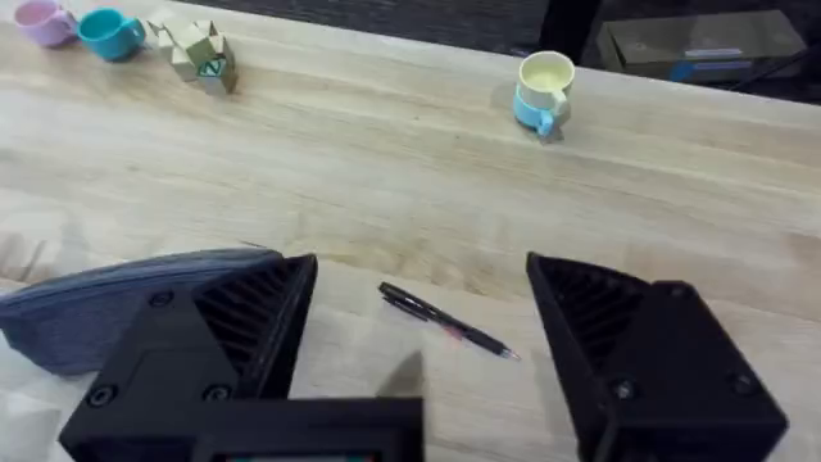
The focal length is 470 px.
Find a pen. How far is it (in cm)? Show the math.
Pixel: (448, 322)
Edges: (379, 287), (512, 358)
Size in pixels = sqrt((512 - 379)^2 + (358 - 287)^2) = 151 px
Physical size ≈ 13.8 cm
Depth = focal length * physical size / size in pixels = 470 * 13.8 / 151 = 43.0 cm
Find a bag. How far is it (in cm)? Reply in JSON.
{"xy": [117, 302], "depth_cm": 37.1}
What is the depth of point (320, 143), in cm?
53.1
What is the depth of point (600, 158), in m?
0.517
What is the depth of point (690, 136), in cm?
52.8
